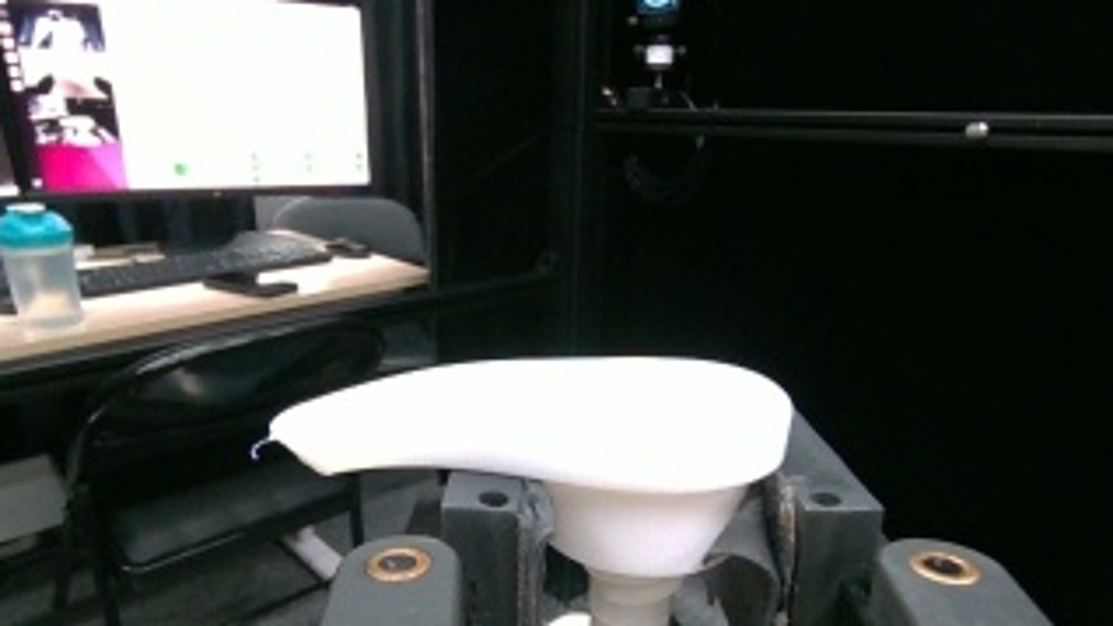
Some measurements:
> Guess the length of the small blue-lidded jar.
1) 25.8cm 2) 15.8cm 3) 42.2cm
2
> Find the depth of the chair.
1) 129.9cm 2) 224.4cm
1
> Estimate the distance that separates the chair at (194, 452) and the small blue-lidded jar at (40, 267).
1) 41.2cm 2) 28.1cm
1
